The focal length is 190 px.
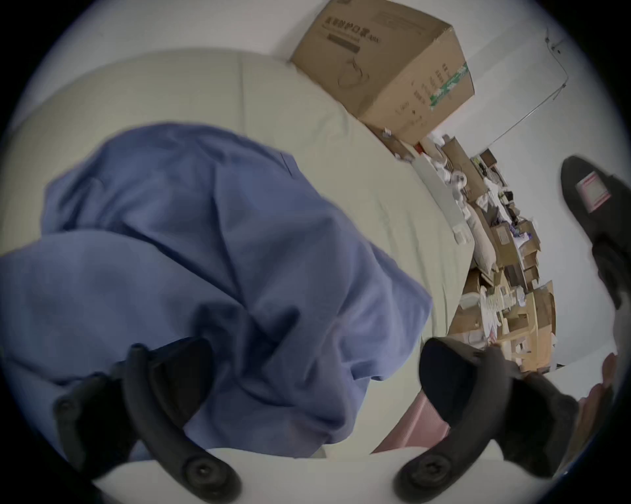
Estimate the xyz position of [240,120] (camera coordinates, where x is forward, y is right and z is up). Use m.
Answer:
(0.231, -0.119, 0.209)

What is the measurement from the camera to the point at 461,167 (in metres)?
1.061

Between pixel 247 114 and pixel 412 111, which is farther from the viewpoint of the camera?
pixel 412 111

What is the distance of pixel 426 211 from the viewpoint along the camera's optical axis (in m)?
0.451

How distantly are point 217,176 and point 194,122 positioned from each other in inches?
5.17

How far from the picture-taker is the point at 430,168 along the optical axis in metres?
0.542

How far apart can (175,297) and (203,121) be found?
0.803 ft

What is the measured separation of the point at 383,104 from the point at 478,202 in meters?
1.174

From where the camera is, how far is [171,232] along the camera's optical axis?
134 millimetres

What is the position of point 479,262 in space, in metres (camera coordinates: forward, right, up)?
(0.774, 0.907, -0.052)

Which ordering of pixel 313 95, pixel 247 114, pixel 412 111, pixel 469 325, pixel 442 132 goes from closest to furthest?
pixel 247 114 < pixel 313 95 < pixel 412 111 < pixel 469 325 < pixel 442 132

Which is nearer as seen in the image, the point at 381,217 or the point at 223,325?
the point at 223,325

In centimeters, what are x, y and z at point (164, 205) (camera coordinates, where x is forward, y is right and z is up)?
(13.7, -14.4, 4.6)

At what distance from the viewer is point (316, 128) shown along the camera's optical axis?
1.077 ft

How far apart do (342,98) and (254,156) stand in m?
0.568

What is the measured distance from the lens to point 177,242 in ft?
0.439

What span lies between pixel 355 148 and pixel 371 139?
151mm

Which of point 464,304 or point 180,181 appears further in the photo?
point 464,304

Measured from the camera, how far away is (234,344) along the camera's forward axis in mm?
124

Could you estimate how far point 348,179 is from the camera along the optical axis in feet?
0.983

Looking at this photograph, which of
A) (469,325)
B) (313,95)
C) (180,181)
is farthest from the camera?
(469,325)

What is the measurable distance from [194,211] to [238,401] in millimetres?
169

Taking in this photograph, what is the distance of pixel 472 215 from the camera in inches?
30.66
